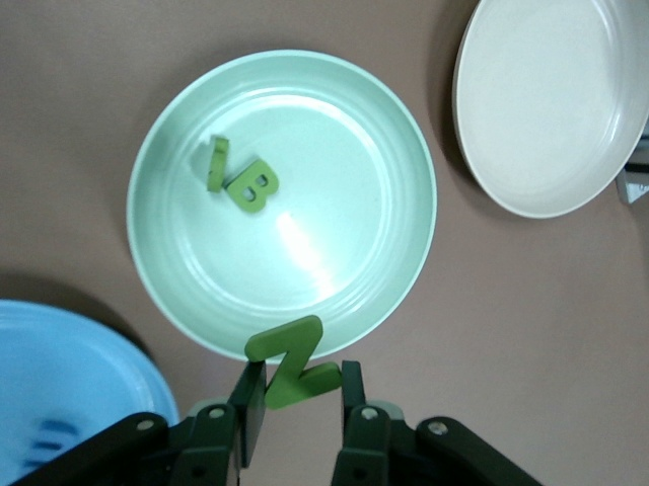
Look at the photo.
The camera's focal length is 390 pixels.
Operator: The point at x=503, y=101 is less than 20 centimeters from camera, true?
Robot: No.
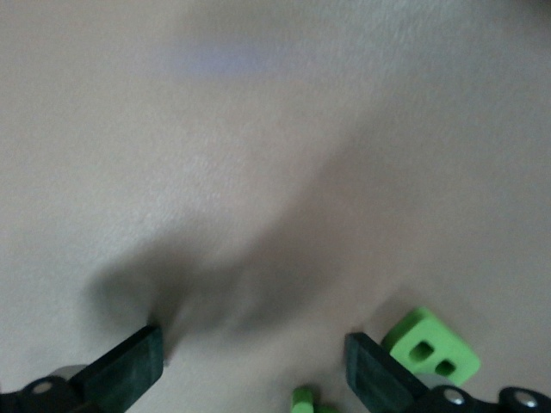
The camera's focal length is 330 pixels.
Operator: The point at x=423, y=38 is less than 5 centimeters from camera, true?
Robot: No.
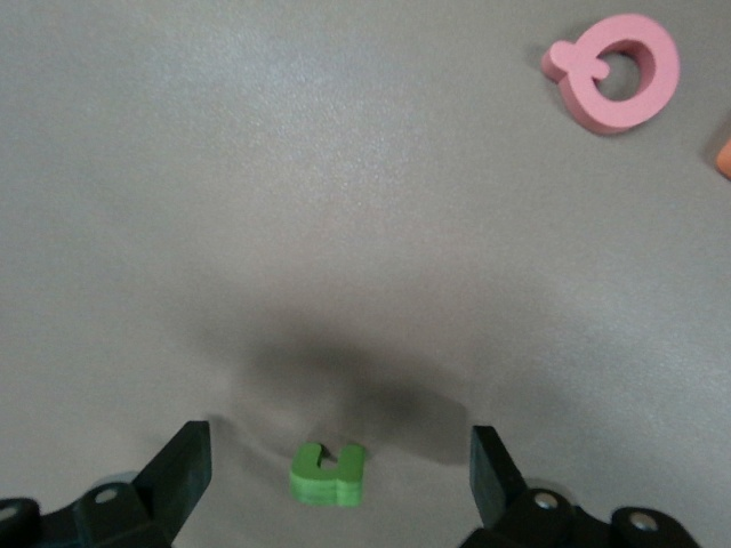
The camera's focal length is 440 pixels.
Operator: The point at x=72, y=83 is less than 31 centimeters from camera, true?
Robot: Yes.
